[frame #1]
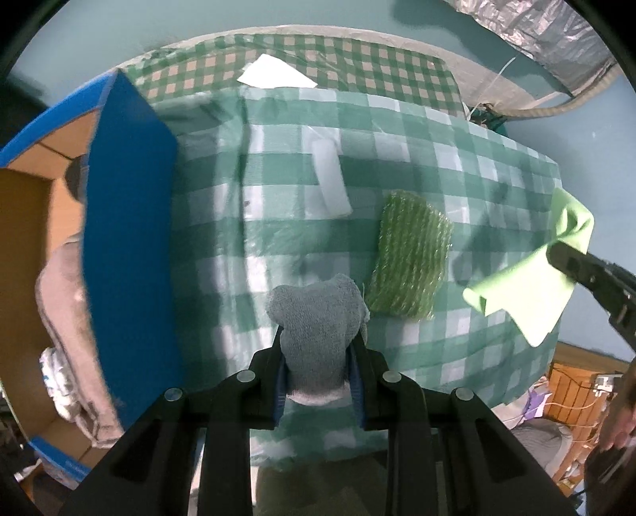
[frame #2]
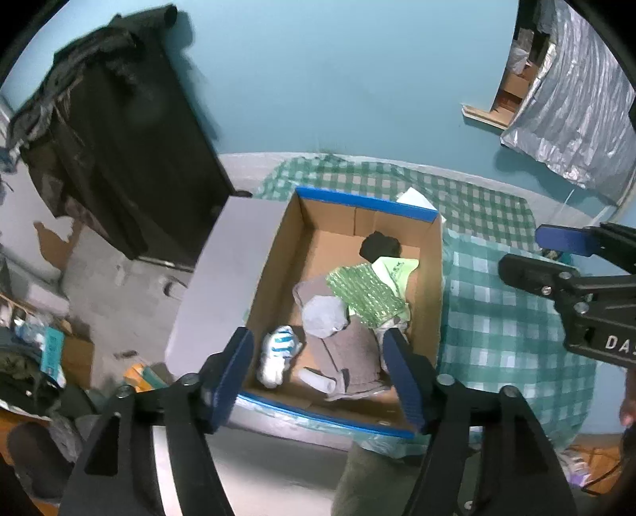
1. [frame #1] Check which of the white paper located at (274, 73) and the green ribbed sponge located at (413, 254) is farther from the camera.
the white paper
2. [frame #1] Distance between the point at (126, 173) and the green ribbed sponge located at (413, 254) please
22.3 centimetres
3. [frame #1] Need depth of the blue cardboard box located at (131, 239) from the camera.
11.6 centimetres
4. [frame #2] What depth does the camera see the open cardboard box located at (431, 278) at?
31.7 centimetres
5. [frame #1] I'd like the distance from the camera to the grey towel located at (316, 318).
9.0 centimetres
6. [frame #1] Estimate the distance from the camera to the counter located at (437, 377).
22.4 centimetres
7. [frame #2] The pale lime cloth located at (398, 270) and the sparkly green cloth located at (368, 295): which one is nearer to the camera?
the sparkly green cloth
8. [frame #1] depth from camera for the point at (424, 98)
56.2 centimetres
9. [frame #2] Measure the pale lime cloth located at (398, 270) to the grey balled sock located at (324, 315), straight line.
15.1 centimetres
